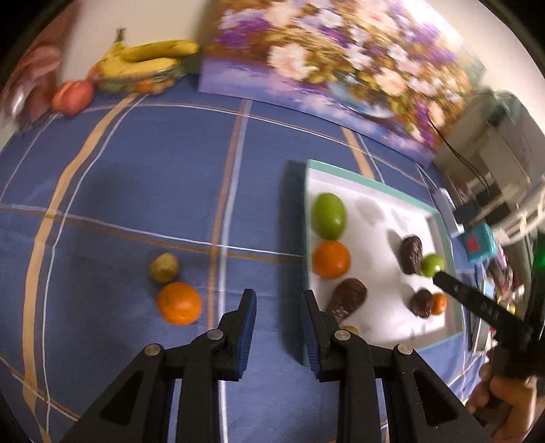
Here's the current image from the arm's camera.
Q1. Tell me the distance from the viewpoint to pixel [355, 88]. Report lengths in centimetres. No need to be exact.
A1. around 31 centimetres

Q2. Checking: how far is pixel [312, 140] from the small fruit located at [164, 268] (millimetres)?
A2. around 289 millimetres

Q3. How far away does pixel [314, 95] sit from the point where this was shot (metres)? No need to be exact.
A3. around 0.32 metres

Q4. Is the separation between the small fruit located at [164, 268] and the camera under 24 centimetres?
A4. yes

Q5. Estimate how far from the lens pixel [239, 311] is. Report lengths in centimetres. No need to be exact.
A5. around 9 centimetres

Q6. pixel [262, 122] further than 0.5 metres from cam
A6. no

